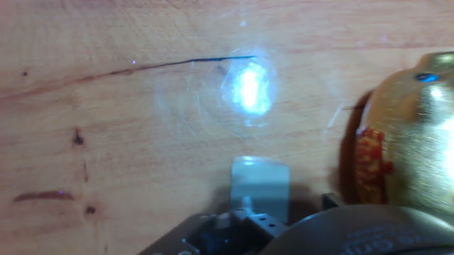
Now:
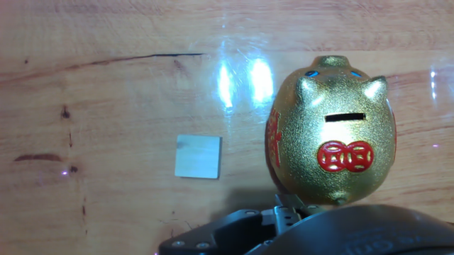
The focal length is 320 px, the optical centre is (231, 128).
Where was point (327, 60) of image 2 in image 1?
[444, 59]
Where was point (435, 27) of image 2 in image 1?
out of view
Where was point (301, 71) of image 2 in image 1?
[404, 75]
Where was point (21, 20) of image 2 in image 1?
[18, 21]
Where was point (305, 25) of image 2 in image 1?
[386, 16]
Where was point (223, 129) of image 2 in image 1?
[283, 152]
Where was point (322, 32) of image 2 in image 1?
[408, 24]
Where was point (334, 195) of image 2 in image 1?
out of view
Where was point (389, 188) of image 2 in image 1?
out of view
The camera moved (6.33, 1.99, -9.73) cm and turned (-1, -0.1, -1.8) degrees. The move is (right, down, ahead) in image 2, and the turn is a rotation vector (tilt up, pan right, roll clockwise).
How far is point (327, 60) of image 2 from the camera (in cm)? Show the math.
Same point in image 1: (444, 59)
Lens distortion: small
With the camera's turn undone = (444, 59) rotated by (1, 0.1, 1.8) degrees = (448, 60)
Parallax in x = 448 − 327 = 121 px
Pixels from centre = 448 − 231 = 217 px
Depth = (focal length × move right − pixels from centre × move ahead) ÷ parallax = (320 × 6.33 − 217 × (-9.73)) ÷ 121 = (2025.6 − (-2111.41)) ÷ 121 = 4137.01 ÷ 121 = 34.2 cm
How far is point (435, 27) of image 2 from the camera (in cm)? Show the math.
Same point in image 1: out of view, so can't triangulate
Depth ≈ 41.6 cm
